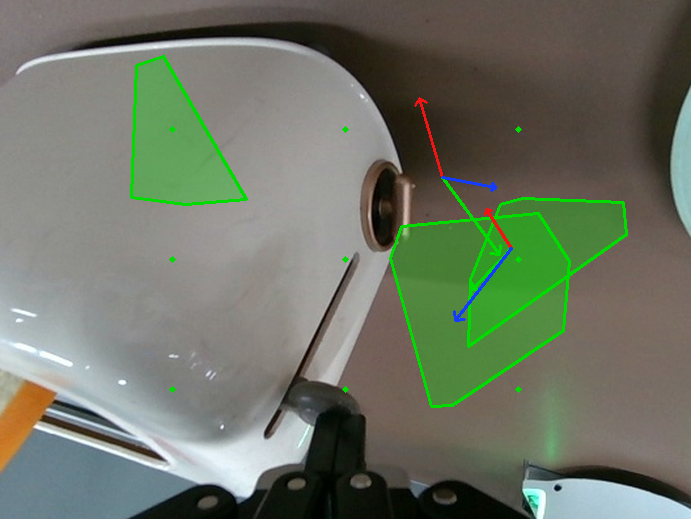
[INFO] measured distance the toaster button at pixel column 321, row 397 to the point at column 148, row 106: 12.8 centimeters
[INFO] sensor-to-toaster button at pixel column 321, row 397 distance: 15.7 centimeters
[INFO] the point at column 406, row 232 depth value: 21.8 centimeters
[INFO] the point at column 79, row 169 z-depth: 17.8 centimeters
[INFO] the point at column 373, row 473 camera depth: 11.0 centimeters
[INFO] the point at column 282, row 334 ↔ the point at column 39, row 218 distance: 8.4 centimeters
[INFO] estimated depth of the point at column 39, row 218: 16.3 centimeters
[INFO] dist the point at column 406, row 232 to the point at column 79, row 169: 12.6 centimeters
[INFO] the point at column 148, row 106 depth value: 19.6 centimeters
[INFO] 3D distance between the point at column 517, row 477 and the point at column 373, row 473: 51.4 centimeters
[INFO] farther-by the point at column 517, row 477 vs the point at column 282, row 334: 38.2 centimeters
